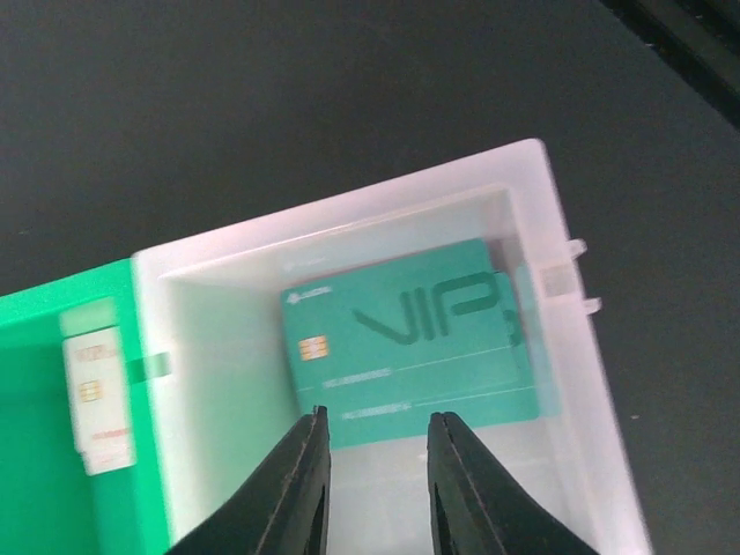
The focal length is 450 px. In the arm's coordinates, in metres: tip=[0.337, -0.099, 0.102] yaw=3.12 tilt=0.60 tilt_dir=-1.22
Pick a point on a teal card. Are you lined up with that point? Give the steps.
Teal card: pixel (397, 341)
Spot straight below the gripper: (427, 386)
Offset right in the image ≈ -0.011 m
Offset up in the image ≈ 0.017 m
Image right, in the arm's axes = (cos(yaw), sin(yaw)) = (cos(3.12), sin(3.12)) = (-1.000, 0.022)
Image up, in the arm's axes = (-sin(yaw), cos(yaw)) = (-0.022, -1.000)
Move = offset right × image right + offset up × image up = -0.011 × (-1.000, 0.022) + 0.017 × (-0.022, -1.000) = (0.011, -0.017) m
New position = tip + move = (0.337, -0.099) + (0.011, -0.017) = (0.348, -0.116) m
Length of the move = √(0.011² + (-0.017)²) = 0.02025 m
Lined up (within 0.02 m)? 0.02025 ≥ 0.02, so no
